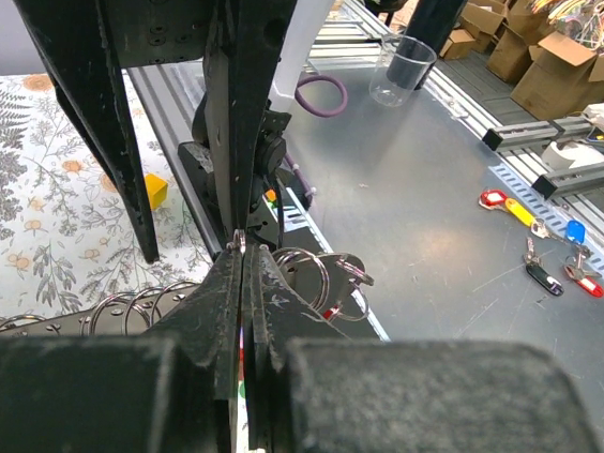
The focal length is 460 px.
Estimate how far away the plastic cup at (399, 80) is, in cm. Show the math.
Actual span ≈ 11.2 cm
Opposite edges: (393, 106), (412, 37)
Apparent span = √((412 − 393)² + (106 − 37)²) = 72 px
Distance from the camera = focal length × actual span ÷ apparent span = 460 × 11.2 ÷ 72 = 71.6 cm
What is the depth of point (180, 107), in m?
0.648
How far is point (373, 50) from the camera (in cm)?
90.4
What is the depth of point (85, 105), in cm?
12.9
